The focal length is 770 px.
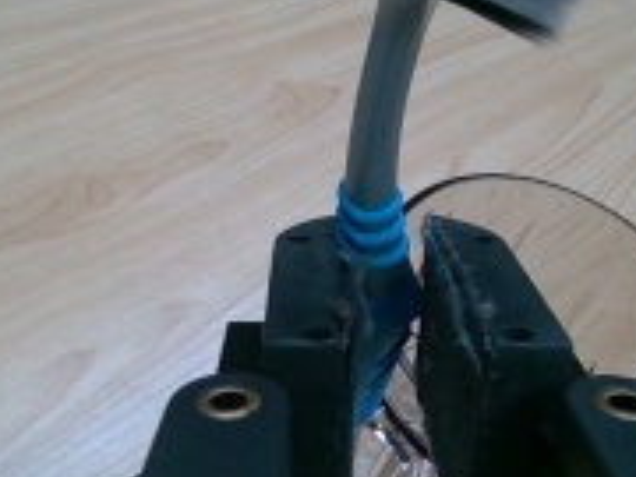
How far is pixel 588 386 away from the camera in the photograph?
0.075 meters

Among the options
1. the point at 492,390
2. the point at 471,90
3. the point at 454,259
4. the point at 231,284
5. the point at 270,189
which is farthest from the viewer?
the point at 471,90

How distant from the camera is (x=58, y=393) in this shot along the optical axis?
0.232 metres

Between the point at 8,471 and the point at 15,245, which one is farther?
the point at 15,245

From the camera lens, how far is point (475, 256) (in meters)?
0.098

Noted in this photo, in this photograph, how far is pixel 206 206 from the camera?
0.292m

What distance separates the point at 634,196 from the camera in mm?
350

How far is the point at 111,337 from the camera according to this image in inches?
9.77

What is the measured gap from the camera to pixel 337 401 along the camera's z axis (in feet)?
0.261

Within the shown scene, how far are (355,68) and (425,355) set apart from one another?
0.924 ft

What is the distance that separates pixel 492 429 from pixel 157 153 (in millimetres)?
246

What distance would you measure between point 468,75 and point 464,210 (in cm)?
21.2

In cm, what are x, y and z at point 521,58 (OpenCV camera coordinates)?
(10.7, -9.5, 40.3)

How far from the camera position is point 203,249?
27.9 centimetres

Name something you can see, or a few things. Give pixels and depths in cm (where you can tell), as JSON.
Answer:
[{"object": "mug", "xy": [598, 295], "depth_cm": 20.0}, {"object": "toothbrush", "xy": [390, 83]}]

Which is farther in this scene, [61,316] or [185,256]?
[185,256]

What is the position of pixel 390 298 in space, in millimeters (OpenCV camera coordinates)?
(10, 8, 107)

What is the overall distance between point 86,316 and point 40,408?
0.035m
